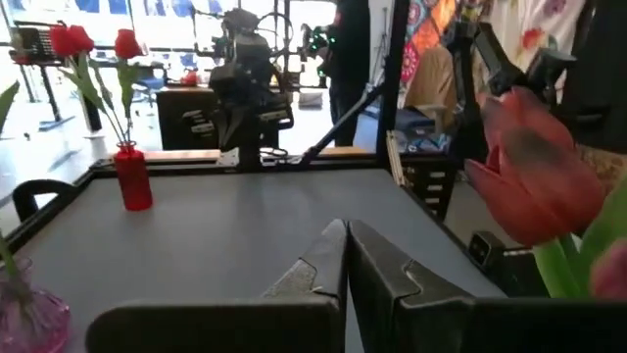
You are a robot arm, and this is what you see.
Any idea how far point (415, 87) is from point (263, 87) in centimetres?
281.0 centimetres
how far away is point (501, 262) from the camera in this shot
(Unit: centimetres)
48.3 centimetres
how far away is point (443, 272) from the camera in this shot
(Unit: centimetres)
50.3 centimetres
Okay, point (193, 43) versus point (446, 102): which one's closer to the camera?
point (446, 102)
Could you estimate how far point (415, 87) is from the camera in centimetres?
304.1 centimetres
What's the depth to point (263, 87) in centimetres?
53.5 centimetres
